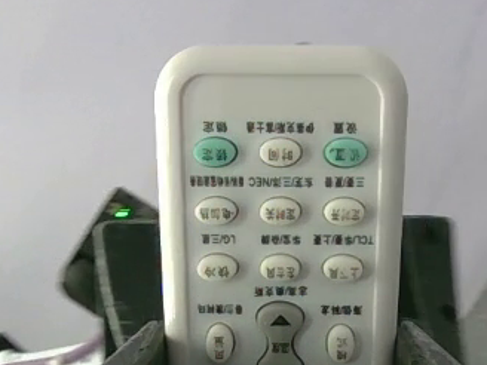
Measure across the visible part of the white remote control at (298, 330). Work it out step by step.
Real size ≈ 4.8 cm
Edges: (167, 330), (395, 330)
Apparent size = 395 - 167 = 228 px
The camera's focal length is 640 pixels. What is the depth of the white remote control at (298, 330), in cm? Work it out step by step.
Depth = focal length * real size / apparent size = 640 * 4.8 / 228 = 13.5 cm
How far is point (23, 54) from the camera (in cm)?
72.2
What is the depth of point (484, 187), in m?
0.788
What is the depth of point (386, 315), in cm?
13.5
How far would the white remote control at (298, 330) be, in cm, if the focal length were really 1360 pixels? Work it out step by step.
Depth = focal length * real size / apparent size = 1360 * 4.8 / 228 = 28.6 cm
